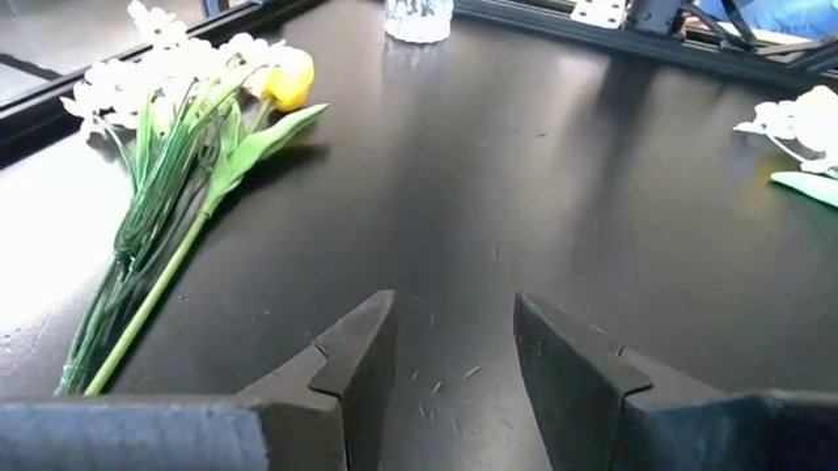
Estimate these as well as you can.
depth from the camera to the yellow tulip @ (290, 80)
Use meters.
Roughly 0.297 m from the viewpoint.
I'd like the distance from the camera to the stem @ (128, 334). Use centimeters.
Roughly 17.9 cm.
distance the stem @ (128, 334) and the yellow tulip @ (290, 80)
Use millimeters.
The distance is about 195 mm.
